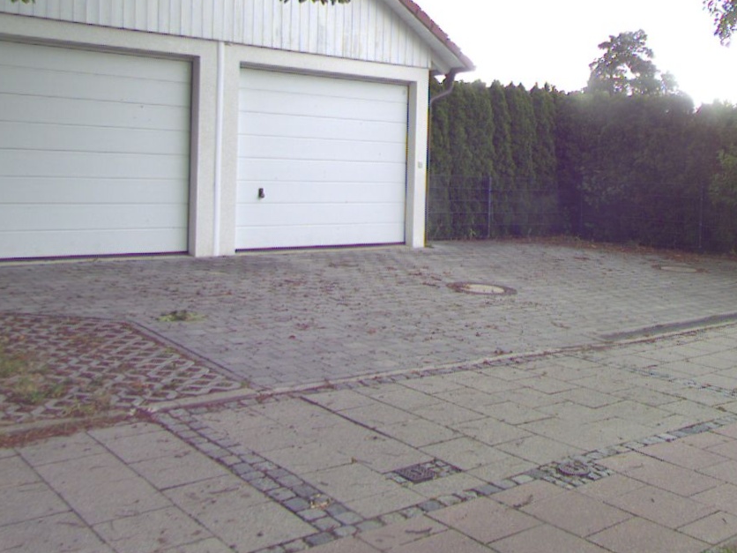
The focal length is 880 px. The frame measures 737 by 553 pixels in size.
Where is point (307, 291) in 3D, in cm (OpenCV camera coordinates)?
(-58, 13, 846)

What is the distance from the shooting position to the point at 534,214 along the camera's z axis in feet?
52.5

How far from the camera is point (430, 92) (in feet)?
46.8

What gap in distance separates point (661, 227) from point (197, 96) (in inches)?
338

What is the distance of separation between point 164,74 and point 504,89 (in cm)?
737

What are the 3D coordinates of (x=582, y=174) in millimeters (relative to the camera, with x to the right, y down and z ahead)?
(4061, -1850, 16299)

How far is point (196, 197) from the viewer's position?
10.4 m

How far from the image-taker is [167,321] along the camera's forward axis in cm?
689

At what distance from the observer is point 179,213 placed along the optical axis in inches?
410

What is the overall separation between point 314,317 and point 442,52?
6234 mm

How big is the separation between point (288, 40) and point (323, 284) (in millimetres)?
3541

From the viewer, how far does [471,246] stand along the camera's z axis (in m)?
12.7

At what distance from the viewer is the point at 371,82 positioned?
470 inches

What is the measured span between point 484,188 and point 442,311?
758 centimetres

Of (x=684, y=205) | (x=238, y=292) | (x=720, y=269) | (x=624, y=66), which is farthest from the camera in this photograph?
(x=624, y=66)

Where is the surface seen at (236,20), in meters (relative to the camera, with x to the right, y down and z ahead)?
(-1.58, -2.95, 10.34)

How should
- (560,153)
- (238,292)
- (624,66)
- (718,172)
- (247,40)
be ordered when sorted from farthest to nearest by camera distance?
(624,66)
(560,153)
(718,172)
(247,40)
(238,292)

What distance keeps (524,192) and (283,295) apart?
8598mm

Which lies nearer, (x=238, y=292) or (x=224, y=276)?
(x=238, y=292)

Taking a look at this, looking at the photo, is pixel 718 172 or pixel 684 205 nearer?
pixel 718 172

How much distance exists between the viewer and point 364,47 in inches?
453

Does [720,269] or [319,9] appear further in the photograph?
[720,269]

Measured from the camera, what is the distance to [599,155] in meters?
16.0
